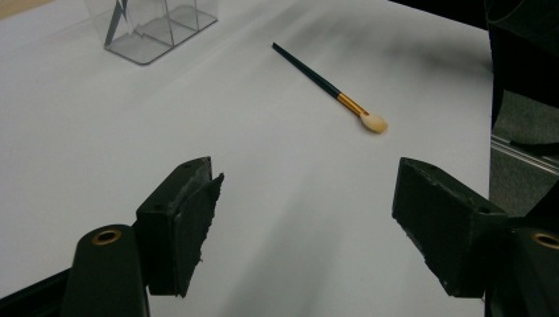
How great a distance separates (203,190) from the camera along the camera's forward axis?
0.283 feet

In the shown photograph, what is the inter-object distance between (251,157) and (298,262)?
0.09 meters

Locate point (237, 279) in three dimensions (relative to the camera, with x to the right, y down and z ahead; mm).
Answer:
(-25, 72, 172)

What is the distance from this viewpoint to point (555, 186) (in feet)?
1.31

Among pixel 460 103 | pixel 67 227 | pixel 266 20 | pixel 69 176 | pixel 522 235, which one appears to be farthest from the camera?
pixel 266 20

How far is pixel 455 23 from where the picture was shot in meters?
0.42

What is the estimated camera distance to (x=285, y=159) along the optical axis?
23.1 cm

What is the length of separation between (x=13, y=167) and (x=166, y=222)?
0.686 ft

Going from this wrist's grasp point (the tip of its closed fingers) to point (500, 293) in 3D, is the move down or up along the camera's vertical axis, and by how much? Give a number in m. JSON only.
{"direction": "down", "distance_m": 0.024}

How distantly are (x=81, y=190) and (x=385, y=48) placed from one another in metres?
0.35

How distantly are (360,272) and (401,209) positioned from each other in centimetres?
10.3

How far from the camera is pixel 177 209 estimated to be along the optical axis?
0.07m

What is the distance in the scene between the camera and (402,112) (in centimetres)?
28.2

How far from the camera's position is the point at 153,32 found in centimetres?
27.3

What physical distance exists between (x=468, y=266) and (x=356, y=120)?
208 mm

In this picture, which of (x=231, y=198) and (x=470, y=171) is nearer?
(x=231, y=198)

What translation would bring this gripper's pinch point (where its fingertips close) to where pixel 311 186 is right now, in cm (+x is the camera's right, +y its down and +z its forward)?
(1.5, 1.4, 10.4)

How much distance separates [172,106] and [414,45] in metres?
0.31

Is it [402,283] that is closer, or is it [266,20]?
[402,283]

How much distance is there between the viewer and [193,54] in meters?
0.30

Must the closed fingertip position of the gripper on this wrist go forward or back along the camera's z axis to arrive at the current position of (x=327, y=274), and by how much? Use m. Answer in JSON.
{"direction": "forward", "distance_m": 0.066}

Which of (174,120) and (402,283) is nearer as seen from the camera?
(402,283)

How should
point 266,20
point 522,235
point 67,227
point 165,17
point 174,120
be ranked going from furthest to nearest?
point 266,20, point 165,17, point 174,120, point 67,227, point 522,235

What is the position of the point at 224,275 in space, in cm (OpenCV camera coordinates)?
(-3.3, 7.0, 17.2)

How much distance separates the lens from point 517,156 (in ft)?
3.97

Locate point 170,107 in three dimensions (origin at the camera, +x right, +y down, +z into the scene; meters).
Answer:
(-0.096, -0.045, 0.252)

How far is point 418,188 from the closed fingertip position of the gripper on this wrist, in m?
0.04
